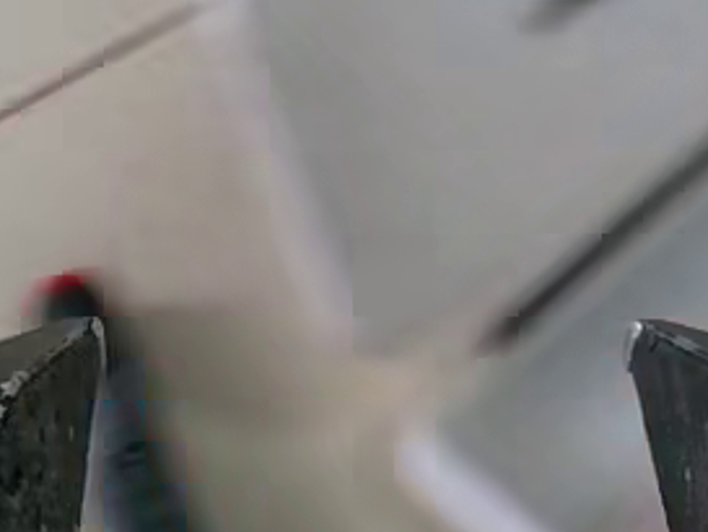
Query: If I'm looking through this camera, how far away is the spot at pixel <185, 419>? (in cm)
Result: 21.6 centimetres.
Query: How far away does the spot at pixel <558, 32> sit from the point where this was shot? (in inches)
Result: 8.9 inches.
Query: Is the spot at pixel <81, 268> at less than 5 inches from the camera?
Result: No.
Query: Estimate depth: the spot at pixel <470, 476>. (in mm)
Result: 208 millimetres.
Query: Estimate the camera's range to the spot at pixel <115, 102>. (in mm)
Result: 280 millimetres.
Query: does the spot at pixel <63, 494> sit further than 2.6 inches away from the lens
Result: Yes.
